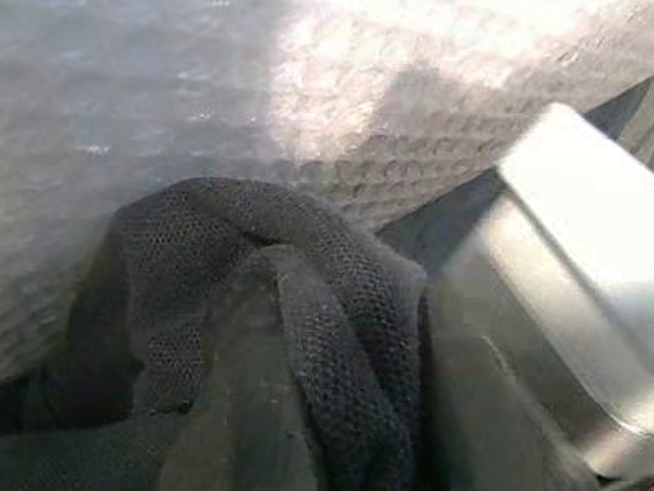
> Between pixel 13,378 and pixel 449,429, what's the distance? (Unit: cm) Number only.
12.4
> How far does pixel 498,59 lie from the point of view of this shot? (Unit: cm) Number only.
14.7
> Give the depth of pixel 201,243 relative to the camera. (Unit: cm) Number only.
10.7
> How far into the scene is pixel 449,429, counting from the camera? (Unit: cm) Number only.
6.5
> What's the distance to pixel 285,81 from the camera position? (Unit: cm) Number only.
11.1
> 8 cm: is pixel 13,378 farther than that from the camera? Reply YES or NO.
YES.
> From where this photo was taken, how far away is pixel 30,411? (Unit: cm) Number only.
15.1
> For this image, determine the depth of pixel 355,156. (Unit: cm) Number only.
14.5
